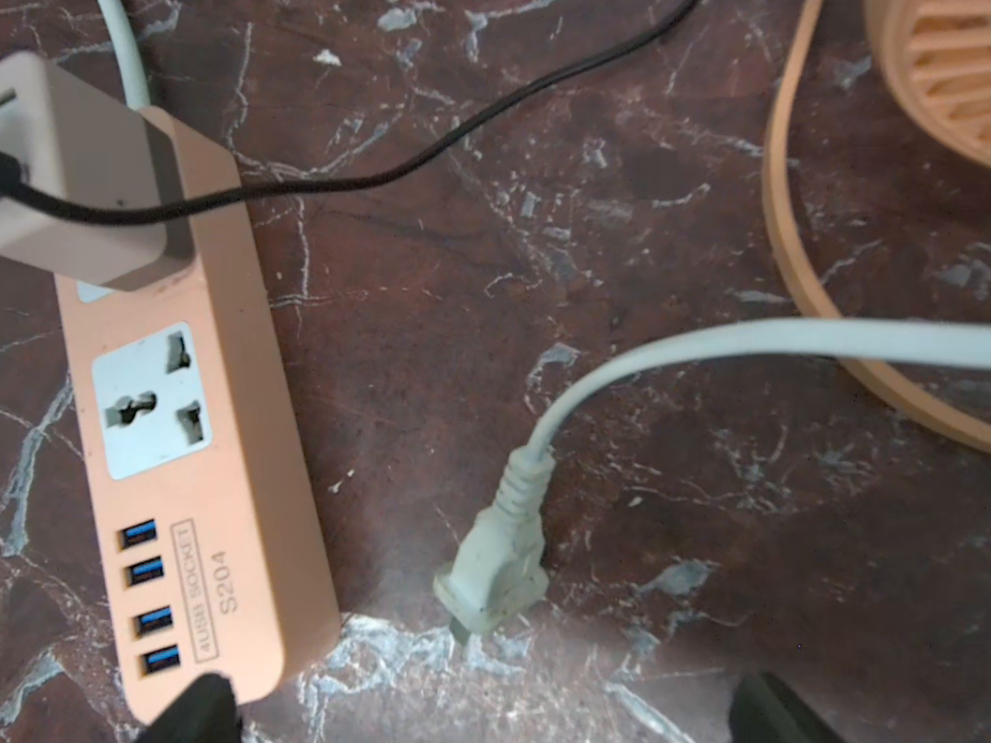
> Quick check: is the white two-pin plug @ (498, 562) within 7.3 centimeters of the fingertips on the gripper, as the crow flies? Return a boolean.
true
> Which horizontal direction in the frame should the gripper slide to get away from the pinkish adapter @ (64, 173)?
right
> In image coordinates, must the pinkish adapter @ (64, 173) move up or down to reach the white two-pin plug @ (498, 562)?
down
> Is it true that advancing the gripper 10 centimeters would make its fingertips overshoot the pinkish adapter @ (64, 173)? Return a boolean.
true
